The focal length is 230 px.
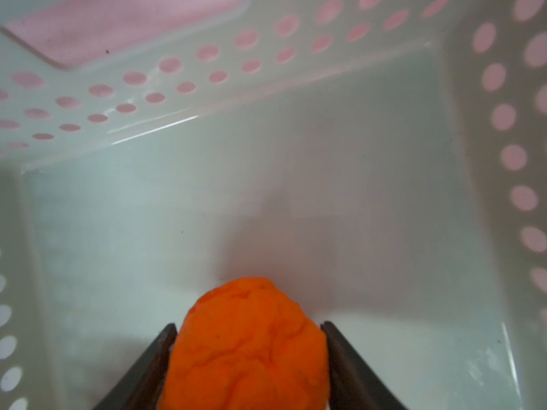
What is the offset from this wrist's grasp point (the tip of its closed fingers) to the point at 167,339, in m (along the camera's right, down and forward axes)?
(-0.030, -0.004, -0.013)

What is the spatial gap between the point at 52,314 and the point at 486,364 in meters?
0.221

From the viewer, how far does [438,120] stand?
11.3 centimetres

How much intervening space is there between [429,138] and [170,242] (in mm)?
135

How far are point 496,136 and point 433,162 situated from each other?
0.021 m

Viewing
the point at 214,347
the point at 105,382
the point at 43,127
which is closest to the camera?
the point at 214,347

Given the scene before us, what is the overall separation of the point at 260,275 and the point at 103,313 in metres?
0.091

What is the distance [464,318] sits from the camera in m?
0.114

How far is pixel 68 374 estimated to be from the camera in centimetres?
11.8

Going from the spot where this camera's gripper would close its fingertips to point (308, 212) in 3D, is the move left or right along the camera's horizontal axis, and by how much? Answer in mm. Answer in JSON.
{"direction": "right", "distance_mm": 26}

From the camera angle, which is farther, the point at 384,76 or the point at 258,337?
the point at 384,76

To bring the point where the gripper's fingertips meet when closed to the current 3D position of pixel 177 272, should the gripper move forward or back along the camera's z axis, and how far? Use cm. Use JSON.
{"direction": "forward", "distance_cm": 2.4}

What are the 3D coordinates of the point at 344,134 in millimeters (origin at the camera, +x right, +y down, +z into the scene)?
(33, -32, 116)

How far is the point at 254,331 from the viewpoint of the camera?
6.9 cm

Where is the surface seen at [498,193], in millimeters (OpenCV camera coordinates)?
(91, -4, 103)

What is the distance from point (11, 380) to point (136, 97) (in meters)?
0.141

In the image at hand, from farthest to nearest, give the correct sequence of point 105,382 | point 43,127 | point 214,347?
point 105,382, point 43,127, point 214,347

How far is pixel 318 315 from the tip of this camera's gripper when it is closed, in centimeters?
3.9

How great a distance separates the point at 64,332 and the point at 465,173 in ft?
0.720

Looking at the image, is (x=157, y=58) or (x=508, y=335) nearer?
(x=157, y=58)

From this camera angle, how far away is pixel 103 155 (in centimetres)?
11.8

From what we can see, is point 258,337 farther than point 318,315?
No

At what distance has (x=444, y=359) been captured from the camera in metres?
0.115

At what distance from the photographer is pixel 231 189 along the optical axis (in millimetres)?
117

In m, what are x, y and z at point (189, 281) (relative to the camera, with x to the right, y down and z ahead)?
(-0.046, 0.038, 0.119)

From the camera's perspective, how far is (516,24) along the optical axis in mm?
82

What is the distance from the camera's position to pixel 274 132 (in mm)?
117
